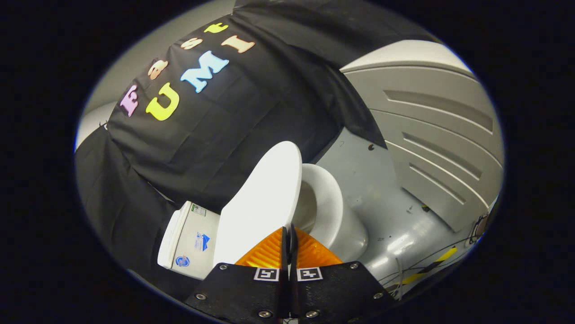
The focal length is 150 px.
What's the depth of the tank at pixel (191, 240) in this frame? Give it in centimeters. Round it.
33 cm
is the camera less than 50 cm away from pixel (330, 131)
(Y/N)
N
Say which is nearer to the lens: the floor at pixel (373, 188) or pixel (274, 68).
the floor at pixel (373, 188)
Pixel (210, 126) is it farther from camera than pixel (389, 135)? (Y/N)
Y
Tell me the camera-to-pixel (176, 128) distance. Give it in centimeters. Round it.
82 cm
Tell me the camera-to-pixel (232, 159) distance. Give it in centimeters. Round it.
103 cm
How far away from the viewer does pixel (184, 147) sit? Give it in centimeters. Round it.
89 cm
